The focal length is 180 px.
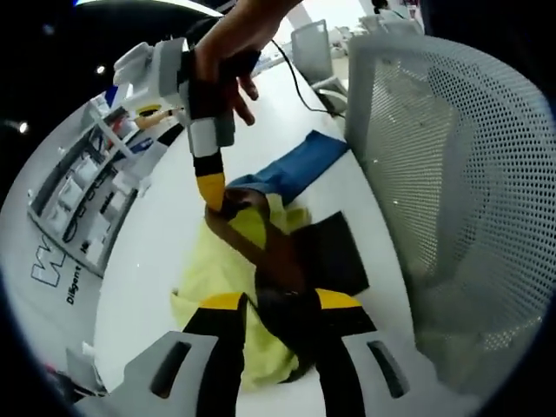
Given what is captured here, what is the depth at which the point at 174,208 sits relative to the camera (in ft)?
1.46

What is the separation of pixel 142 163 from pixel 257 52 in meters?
1.47

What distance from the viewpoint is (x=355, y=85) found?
204 millimetres

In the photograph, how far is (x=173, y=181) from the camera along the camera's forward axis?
23.70 inches

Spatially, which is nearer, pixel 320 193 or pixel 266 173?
pixel 320 193

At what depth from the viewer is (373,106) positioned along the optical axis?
0.20m

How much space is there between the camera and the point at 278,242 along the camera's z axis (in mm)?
180

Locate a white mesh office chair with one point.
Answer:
(452, 174)

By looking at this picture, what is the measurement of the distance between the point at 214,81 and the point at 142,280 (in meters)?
0.46

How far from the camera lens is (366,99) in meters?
0.21

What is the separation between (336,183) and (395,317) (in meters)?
0.17

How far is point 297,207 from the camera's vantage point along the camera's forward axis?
238mm

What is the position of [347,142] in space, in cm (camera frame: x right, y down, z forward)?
(10.8, -10.7, 27.3)

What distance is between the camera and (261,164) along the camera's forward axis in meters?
0.34

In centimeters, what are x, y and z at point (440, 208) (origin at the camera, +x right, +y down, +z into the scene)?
(12.8, 0.1, 10.8)

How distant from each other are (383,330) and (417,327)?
32mm

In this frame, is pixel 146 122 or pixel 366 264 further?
pixel 146 122

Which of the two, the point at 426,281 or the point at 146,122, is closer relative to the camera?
the point at 426,281
